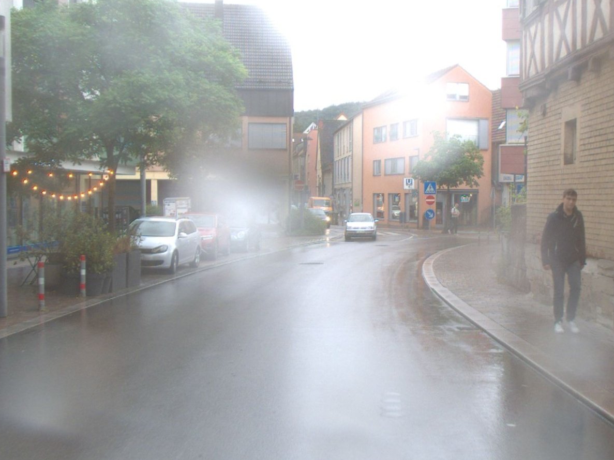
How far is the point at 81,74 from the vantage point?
18.1 metres

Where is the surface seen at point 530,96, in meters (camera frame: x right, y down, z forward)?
(4.01, -2.29, 14.76)

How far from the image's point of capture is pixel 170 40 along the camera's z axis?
62.8 feet

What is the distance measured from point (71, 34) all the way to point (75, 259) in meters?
4.52

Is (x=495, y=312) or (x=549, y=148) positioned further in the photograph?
(x=549, y=148)

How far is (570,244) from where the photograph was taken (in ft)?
35.0

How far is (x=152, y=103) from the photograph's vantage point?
53.9 feet

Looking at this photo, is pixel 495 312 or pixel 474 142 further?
pixel 474 142

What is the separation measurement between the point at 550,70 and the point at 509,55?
25.6m

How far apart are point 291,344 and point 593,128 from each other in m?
5.31

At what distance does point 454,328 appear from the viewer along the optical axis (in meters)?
11.6

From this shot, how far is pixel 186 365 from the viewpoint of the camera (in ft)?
28.6

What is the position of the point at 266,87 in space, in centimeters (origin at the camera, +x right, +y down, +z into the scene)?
(-253, -838, 5163)

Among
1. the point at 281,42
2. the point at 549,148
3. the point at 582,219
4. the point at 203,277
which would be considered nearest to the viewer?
the point at 582,219

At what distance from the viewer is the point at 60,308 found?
14647 millimetres

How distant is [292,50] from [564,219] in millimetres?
45066

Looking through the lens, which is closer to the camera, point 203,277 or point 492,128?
point 203,277

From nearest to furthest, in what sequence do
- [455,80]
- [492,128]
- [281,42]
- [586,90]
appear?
[586,90], [281,42], [455,80], [492,128]

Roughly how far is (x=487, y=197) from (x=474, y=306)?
54.3 metres

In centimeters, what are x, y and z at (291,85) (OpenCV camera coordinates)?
(-92, -856, 5178)

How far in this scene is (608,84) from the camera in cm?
1121

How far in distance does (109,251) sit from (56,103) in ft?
11.4

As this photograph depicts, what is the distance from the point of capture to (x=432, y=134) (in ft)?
215
